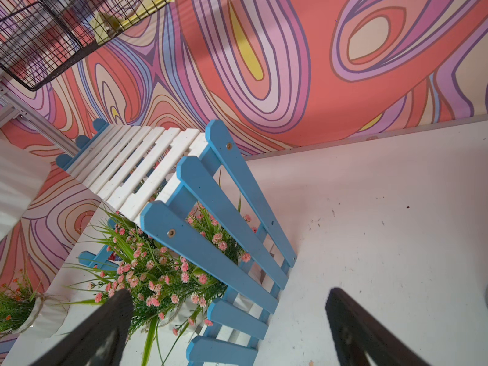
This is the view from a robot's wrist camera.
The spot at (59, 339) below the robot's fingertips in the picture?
yes
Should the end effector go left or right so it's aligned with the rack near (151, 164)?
left
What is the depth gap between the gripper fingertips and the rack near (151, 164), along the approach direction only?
13.9 centimetres
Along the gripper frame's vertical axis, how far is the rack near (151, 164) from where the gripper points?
up: 0.6 centimetres
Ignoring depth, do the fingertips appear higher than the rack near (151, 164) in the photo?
no
